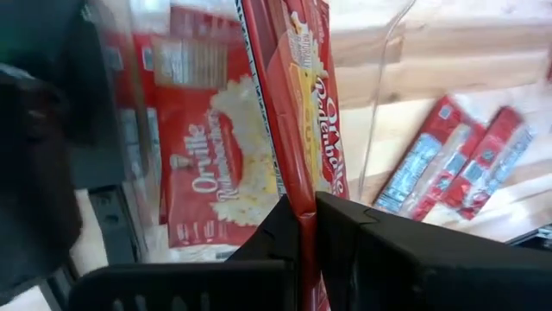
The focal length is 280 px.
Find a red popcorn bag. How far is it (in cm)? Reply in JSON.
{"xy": [501, 148], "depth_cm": 42.5}
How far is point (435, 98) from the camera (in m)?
0.34
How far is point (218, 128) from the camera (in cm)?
23.2
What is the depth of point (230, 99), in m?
0.23
